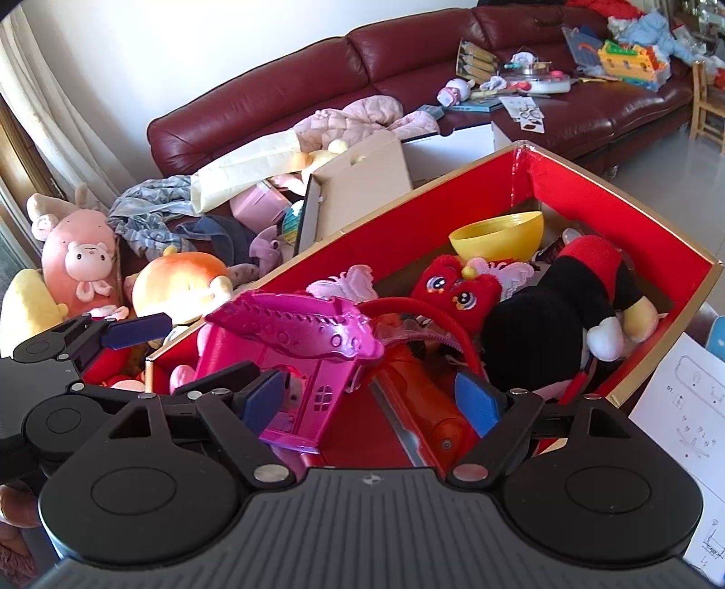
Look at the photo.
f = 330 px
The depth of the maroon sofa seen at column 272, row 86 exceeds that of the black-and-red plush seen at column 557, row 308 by 89 cm.
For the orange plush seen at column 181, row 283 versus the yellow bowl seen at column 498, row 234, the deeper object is the orange plush.
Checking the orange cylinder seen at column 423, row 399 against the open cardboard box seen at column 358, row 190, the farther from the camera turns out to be the open cardboard box.
